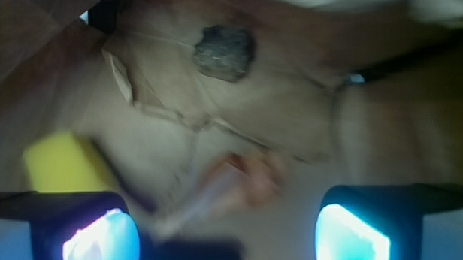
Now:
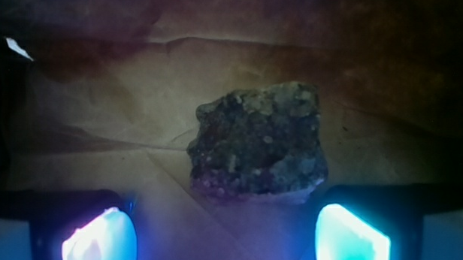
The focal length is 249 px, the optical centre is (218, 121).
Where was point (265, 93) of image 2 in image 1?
[229, 29]
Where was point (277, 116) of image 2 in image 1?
[230, 40]
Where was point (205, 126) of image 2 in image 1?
[204, 37]
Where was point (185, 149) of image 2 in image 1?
[194, 46]
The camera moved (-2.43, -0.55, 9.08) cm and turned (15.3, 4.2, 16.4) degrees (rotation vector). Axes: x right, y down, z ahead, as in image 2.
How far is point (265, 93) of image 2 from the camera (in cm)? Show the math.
Same point in image 1: (229, 29)
Lens distortion: small
With the camera's turn undone = (229, 29) rotated by (-15.3, -4.2, -16.4) degrees = (195, 101)
Disparity in x = 195 - 265 = -70 px
Pixels from centre = 195 - 218 = -23 px
Depth = (focal length * move right - pixels from centre * move ahead) / disparity = (249 * (-2.43) - (-23) * 9.08) / (-70) = (-605.07 - (-208.84)) / (-70) = -396.23 / (-70) = 5.7 cm
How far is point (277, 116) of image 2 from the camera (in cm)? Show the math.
Same point in image 1: (230, 40)
Lens distortion: small
With the camera's turn undone = (230, 40) rotated by (-15.3, -4.2, -16.4) degrees = (199, 111)
Disparity in x = 199 - 277 = -78 px
Pixels from centre = 199 - 218 = -19 px
Depth = (focal length * move right - pixels from centre * move ahead) / disparity = (249 * (-2.43) - (-19) * 9.08) / (-78) = (-605.07 - (-172.52)) / (-78) = -432.55 / (-78) = 5.5 cm
